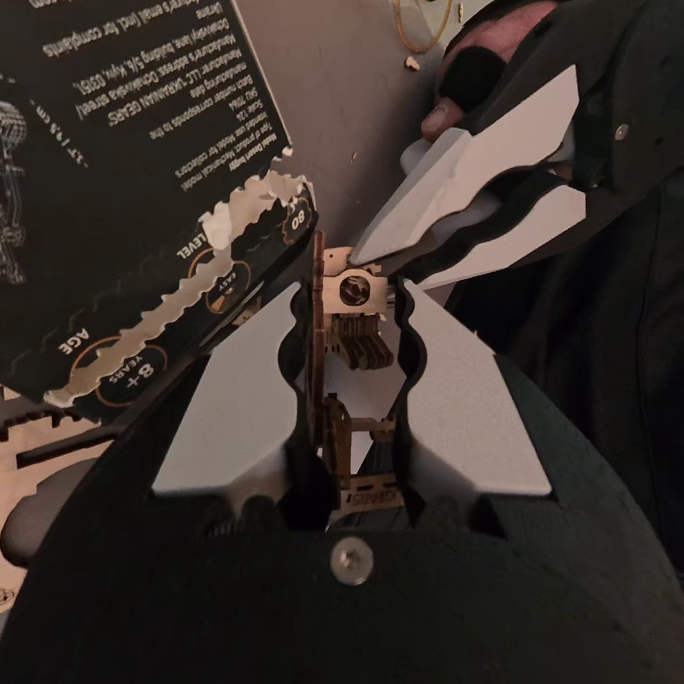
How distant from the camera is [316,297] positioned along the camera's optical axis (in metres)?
0.134

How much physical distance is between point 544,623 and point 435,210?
12.0 cm

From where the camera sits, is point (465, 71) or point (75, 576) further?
point (465, 71)

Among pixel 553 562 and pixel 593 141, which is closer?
pixel 553 562

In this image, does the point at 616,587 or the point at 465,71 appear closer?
the point at 616,587

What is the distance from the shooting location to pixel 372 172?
0.597 feet

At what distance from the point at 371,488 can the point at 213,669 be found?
0.096 m

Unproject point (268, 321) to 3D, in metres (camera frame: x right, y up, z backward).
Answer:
(-0.022, 0.007, -0.107)

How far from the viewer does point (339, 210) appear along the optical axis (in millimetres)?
172

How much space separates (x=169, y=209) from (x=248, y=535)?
7.2 centimetres

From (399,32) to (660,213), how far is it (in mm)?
241

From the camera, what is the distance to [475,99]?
0.465 ft

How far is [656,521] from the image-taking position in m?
0.252

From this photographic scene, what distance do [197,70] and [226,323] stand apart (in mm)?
71

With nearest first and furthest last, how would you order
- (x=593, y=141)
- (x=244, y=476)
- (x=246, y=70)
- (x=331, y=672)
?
(x=331, y=672) < (x=244, y=476) < (x=246, y=70) < (x=593, y=141)

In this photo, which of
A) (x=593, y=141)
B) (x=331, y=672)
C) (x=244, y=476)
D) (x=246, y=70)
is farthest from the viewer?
(x=593, y=141)

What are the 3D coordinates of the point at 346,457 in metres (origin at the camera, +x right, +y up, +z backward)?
(0.002, -0.042, -0.134)

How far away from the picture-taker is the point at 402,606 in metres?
0.047

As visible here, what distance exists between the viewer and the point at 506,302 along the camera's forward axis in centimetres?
31.9

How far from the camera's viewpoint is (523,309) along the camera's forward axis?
303 millimetres

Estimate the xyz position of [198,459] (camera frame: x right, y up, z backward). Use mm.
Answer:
(-27, -22, -70)

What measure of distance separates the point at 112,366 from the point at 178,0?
0.272ft

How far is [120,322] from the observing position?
0.082m
